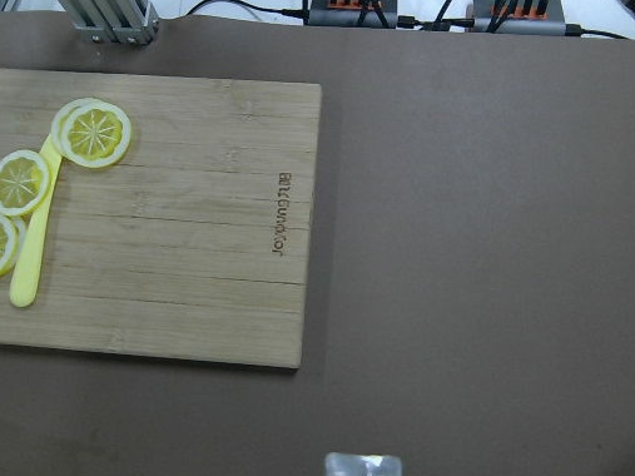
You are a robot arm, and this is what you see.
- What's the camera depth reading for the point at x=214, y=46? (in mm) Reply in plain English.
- About 524 mm from the camera.
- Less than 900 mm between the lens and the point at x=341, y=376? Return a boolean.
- true
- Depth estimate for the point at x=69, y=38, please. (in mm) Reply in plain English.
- Roughly 531 mm from the viewpoint.
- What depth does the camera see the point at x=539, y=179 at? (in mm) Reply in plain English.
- Close to 483 mm.
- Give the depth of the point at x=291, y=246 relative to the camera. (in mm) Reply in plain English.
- 463 mm, roughly.
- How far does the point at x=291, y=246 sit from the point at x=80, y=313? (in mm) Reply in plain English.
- Around 175 mm.
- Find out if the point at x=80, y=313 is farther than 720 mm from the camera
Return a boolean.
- false
